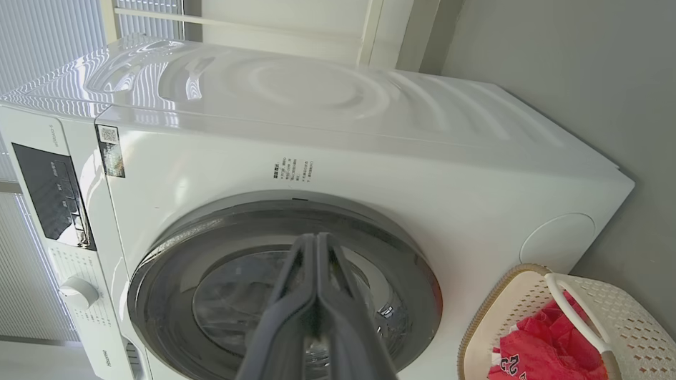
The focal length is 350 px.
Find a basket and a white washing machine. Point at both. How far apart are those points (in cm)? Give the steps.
Basket: at (650, 371), depth ≈ 35.8 cm
White washing machine: at (199, 151), depth ≈ 42.1 cm
Gap in the image plane ≈ 55.7 cm
Depth gap = 42.1 − 35.8 = 6.3 cm
Straight-line distance = √(gap in the image plane² + depth gap²) = √(55.7² + 6.3²) = 56.1 cm
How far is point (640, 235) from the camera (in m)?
0.48
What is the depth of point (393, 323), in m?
0.52
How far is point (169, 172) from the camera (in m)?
0.43
